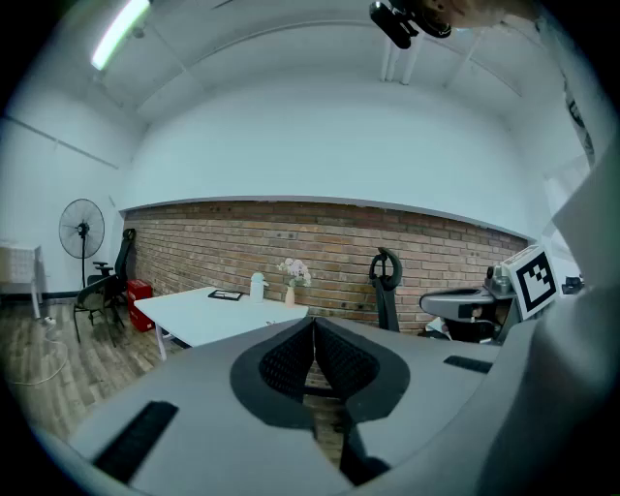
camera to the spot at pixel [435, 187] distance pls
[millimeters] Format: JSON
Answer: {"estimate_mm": 720}
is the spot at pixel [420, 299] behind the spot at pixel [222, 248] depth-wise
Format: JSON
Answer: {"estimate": false}
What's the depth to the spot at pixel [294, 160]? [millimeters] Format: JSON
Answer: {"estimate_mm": 852}
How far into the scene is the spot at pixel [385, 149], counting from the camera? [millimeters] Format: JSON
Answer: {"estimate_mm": 773}
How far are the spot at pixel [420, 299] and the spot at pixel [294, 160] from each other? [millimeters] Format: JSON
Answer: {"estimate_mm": 961}
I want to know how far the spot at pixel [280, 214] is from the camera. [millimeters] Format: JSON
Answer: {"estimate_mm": 990}
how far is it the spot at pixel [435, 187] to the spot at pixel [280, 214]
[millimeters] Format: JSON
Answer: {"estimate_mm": 1041}
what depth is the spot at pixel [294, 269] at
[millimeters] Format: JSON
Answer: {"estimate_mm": 787}
